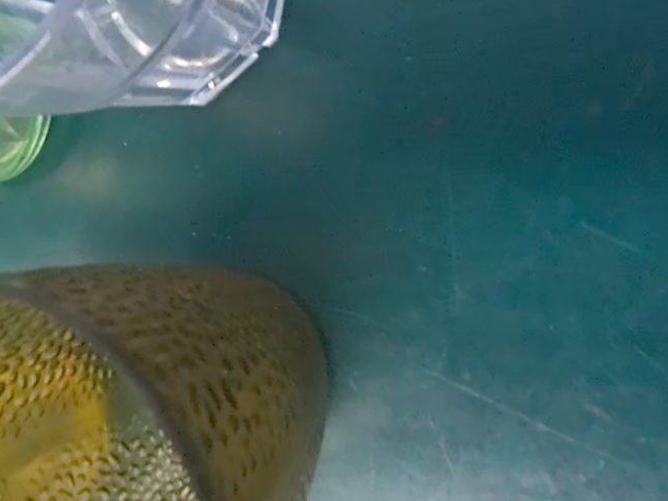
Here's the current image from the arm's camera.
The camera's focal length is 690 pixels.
The z-distance from the camera to point [499, 155] is 16.6 cm.
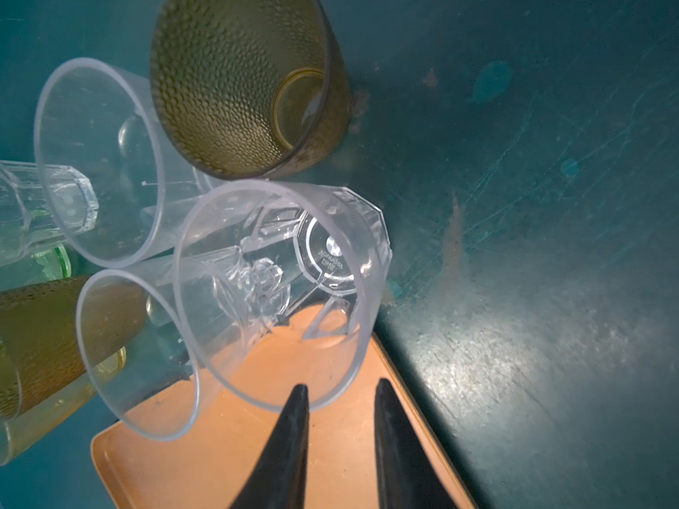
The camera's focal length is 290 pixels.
The z-distance from the camera to point [435, 34] is 14.3 cm.
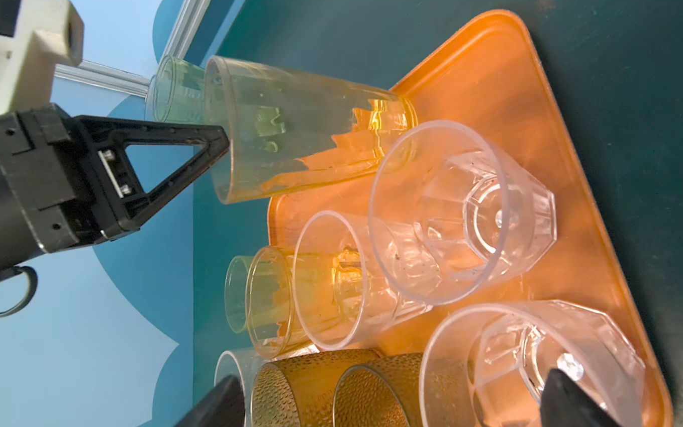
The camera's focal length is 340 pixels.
The z-distance from the camera to point [333, 381] is 25.2 cm.
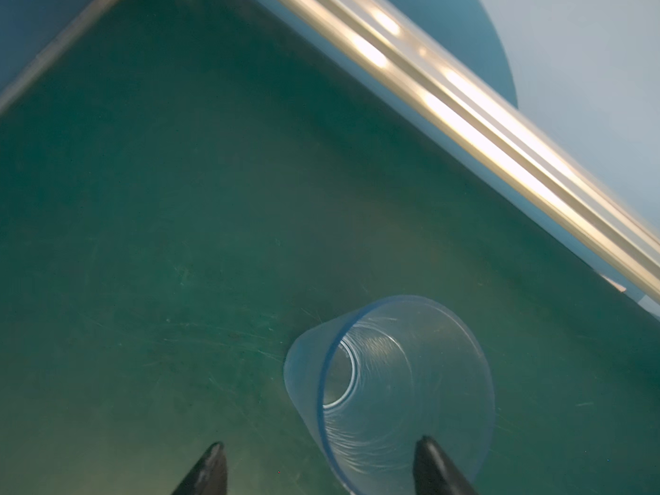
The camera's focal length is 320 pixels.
The z-distance from the camera to point [131, 132] is 25.6 cm.
